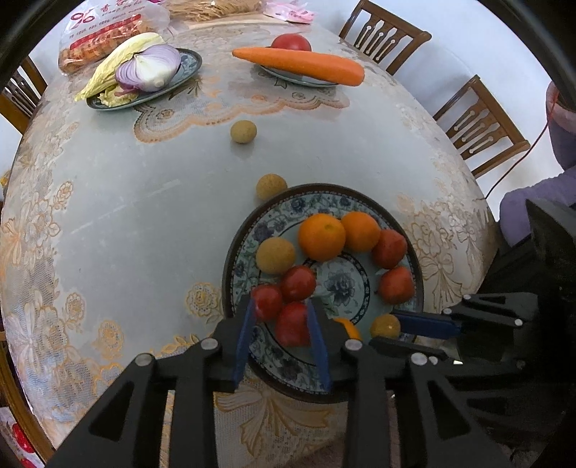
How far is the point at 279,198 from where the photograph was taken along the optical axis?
169 mm

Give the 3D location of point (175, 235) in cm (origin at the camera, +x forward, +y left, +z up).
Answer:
(16.3, 8.2, 0.8)

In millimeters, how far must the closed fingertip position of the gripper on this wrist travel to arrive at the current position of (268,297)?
11

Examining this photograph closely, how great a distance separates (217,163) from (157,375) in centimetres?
17.9

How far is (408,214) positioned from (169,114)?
0.303 m

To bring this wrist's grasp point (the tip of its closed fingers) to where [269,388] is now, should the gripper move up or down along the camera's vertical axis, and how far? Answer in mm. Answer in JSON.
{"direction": "down", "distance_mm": 74}

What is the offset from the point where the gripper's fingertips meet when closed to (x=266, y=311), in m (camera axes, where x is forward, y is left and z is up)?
(0.007, 0.008, -0.008)

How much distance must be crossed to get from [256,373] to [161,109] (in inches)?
11.24

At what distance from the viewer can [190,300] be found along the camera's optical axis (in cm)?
15.1

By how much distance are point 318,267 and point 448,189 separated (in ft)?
0.925

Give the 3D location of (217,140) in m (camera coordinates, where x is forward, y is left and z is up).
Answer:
(0.199, 0.062, 0.106)

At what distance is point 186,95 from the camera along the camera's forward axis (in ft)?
0.698

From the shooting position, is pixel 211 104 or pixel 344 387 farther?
pixel 211 104

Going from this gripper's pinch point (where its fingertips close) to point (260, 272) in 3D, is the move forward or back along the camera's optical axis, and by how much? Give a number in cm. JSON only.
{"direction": "forward", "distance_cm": 3.0}

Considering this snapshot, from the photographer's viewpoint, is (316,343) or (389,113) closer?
(316,343)

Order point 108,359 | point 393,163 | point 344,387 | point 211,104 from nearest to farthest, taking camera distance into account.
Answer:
point 344,387 < point 108,359 < point 211,104 < point 393,163

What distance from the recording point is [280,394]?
143 millimetres

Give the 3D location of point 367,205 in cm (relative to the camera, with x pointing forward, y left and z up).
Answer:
(19.0, -8.2, 3.7)

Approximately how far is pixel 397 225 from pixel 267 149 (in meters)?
0.147

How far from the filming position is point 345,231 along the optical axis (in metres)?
0.160

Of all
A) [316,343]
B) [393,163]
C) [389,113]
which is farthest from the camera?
[389,113]

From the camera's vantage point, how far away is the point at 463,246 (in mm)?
240

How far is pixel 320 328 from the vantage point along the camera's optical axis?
8.9cm

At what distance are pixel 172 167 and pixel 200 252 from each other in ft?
0.290

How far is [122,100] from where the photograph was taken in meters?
0.174

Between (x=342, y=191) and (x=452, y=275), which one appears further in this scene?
(x=452, y=275)

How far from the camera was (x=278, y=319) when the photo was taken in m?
0.136
